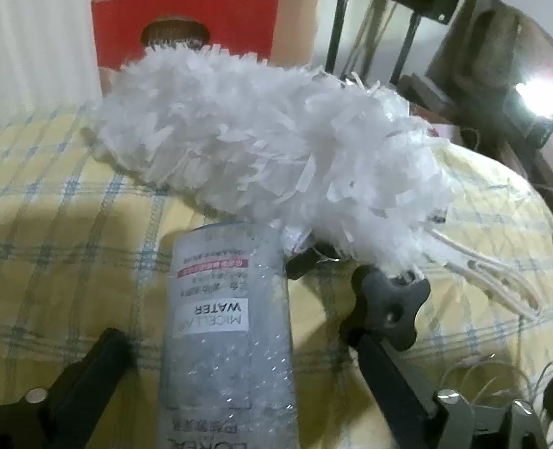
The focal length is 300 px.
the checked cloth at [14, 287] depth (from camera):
105mm
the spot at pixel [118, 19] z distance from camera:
362mm
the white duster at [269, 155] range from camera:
120mm
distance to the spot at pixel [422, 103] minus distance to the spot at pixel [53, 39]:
552mm
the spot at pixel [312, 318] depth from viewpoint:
128mm
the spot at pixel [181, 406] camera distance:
72mm
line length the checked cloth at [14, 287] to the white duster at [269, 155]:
137mm
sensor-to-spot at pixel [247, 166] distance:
124mm
